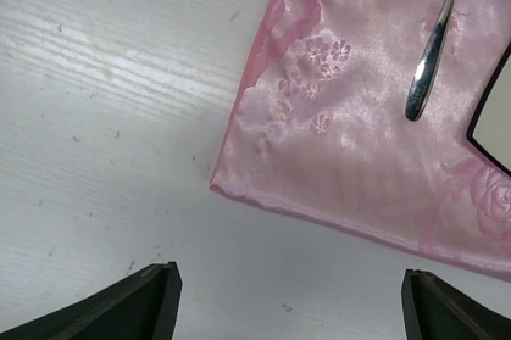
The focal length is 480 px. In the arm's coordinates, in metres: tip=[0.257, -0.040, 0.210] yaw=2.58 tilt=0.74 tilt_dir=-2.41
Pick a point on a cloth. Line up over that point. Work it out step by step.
Cloth: pixel (332, 135)
Where the gripper would land: (235, 201)
Offset right in the image ≈ 0.070 m
Offset up in the image ≈ 0.045 m
Image right, in the arm's axes = (cos(yaw), sin(yaw)) = (cos(2.58), sin(2.58)) = (-0.846, 0.533)
Image up, in the arm's axes = (-sin(yaw), cos(yaw)) = (-0.533, -0.846)
Move = offset right × image right + offset up × image up = 0.070 × (-0.846, 0.533) + 0.045 × (-0.533, -0.846) = (-0.083, -0.001) m
New position = tip + move = (0.257, -0.040) + (-0.083, -0.001) = (0.174, -0.041) m
Length of the move = √((-0.083)² + (-0.001)²) = 0.083 m
Lined up to begin with (within 0.02 m)? 0.083 ≥ 0.02, so no
